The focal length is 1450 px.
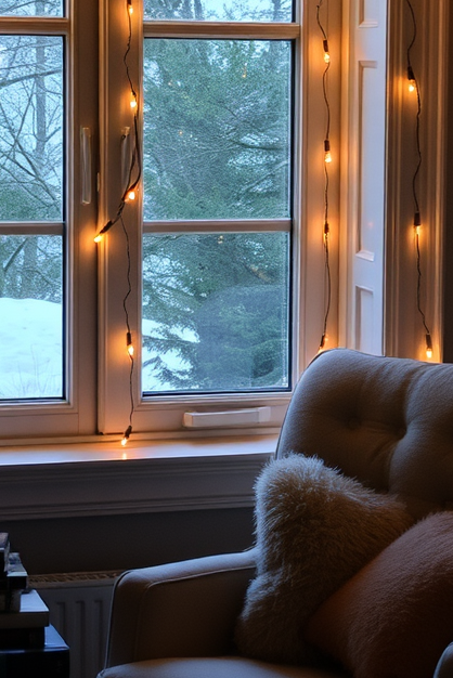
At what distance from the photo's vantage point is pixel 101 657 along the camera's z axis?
334 cm

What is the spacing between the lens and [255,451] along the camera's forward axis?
136 inches

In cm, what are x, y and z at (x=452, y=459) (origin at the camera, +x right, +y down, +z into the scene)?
(48, 25, 308)

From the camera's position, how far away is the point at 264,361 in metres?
3.68

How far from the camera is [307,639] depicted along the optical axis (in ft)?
9.56

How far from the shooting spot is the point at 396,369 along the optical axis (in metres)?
3.23

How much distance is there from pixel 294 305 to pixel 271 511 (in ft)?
2.72

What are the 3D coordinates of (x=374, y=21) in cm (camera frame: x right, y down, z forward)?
(36, -77, 350)

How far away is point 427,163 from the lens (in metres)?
3.45

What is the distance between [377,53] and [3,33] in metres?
0.89

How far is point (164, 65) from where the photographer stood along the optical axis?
3531mm

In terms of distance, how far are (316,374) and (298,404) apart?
8cm

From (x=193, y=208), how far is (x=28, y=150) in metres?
0.43

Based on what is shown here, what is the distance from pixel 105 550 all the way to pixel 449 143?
1248mm

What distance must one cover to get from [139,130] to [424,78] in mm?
696

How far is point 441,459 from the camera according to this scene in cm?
308

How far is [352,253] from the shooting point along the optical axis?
12.0 feet

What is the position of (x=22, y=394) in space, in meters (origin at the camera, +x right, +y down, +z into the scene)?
(-0.49, 0.13, 3.52)
